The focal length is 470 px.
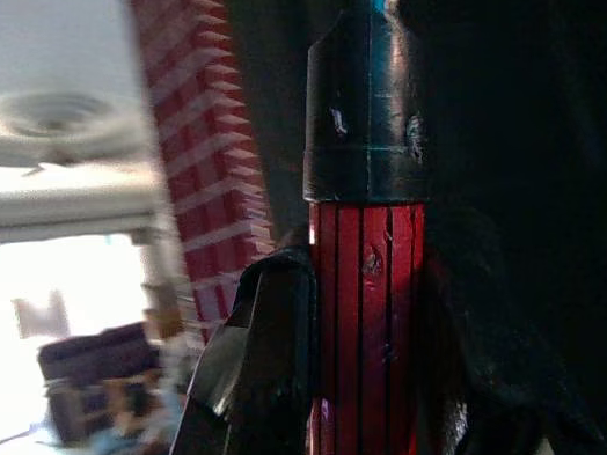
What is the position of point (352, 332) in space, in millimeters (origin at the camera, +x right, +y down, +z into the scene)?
(8, 18, 79)

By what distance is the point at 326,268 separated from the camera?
79 mm

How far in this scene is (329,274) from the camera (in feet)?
0.257

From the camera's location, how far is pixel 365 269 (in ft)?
0.253

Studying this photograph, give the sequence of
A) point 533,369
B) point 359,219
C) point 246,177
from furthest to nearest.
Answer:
point 246,177
point 359,219
point 533,369

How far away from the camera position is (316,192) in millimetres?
80

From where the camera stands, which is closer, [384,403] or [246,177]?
[384,403]

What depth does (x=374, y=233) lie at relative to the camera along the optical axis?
0.249 ft

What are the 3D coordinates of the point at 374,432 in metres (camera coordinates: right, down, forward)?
(0.013, 0.037, 0.083)

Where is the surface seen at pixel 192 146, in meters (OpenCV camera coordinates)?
(-0.128, -0.094, 0.553)

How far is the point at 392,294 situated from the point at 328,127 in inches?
1.18

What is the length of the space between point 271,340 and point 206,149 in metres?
0.493

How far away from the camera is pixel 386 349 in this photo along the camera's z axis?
8.1 centimetres

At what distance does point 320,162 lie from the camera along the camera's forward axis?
7.9 cm

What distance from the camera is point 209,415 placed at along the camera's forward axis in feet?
0.205

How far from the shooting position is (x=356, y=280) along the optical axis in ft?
0.254

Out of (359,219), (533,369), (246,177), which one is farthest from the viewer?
(246,177)

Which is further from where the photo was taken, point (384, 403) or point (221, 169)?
point (221, 169)

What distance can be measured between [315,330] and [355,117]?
1.36 inches

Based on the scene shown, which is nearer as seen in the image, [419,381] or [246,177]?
[419,381]
